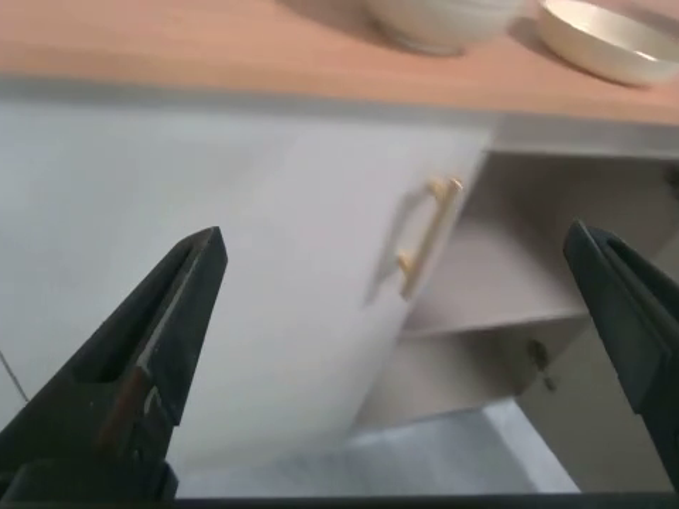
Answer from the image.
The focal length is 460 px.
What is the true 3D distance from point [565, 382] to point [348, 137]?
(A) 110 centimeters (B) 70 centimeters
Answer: (B) 70 centimeters
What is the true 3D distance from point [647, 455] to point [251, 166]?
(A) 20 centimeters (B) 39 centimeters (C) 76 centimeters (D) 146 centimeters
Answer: (C) 76 centimeters
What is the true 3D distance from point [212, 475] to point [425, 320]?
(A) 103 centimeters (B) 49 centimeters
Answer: (B) 49 centimeters
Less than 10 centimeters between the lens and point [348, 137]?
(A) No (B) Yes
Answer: (A) No
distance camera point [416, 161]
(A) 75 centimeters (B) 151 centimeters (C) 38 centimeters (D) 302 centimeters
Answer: (C) 38 centimeters
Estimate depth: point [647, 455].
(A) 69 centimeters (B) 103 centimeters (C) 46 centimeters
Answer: (A) 69 centimeters
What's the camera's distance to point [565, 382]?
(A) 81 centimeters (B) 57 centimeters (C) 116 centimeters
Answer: (A) 81 centimeters
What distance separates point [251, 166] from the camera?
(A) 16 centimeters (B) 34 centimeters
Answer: (B) 34 centimeters
